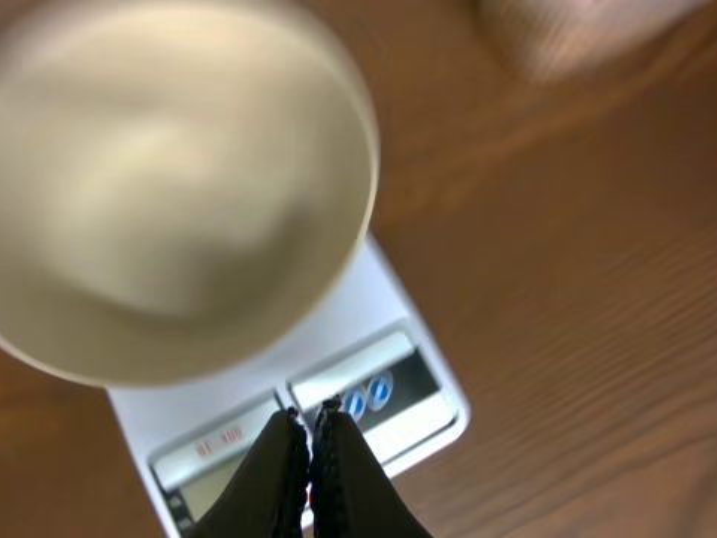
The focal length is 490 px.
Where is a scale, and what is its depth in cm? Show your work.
Location: (360, 353)
Edges: (149, 494), (426, 331)
Size in the image = sqrt((426 - 149)^2 + (494 - 331)^2) = 321 px
Real size ≈ 15.4 cm
Distance = focal length * real size / size in the image = 490 * 15.4 / 321 = 23.5 cm
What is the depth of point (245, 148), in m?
0.259
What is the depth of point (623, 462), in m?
0.243
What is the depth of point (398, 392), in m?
0.239
